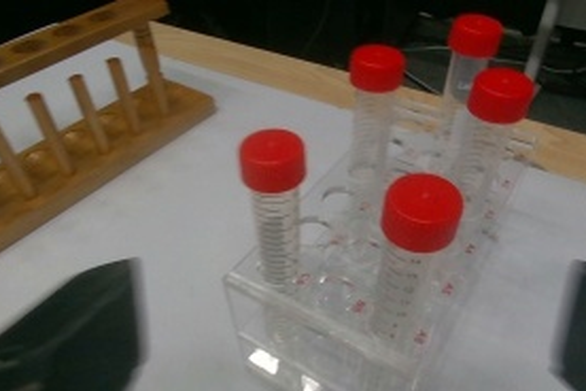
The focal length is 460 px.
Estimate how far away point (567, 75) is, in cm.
163.1
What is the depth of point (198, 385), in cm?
22.6
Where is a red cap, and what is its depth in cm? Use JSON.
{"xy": [423, 200], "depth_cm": 12.1}
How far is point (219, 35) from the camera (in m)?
1.489
